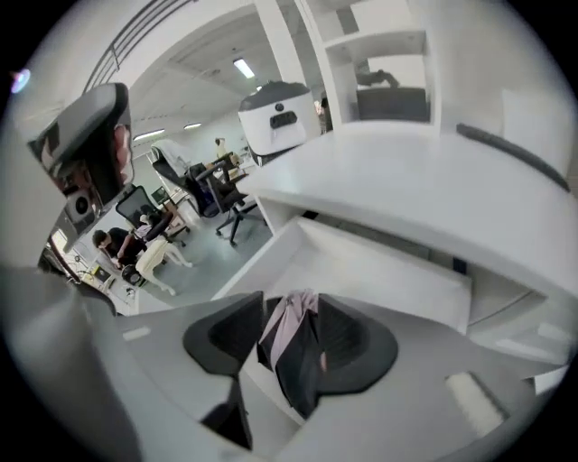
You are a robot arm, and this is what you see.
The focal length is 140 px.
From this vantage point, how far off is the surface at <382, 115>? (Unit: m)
0.289 meters.
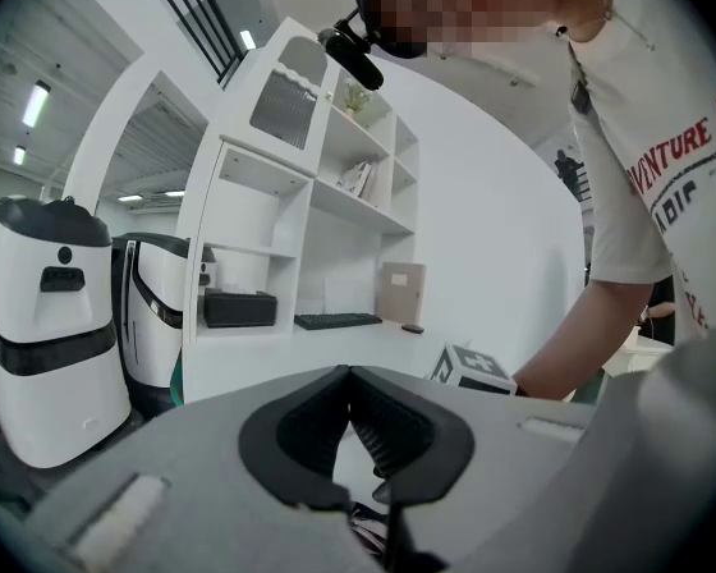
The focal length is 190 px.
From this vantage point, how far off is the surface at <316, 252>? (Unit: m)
1.041 meters.
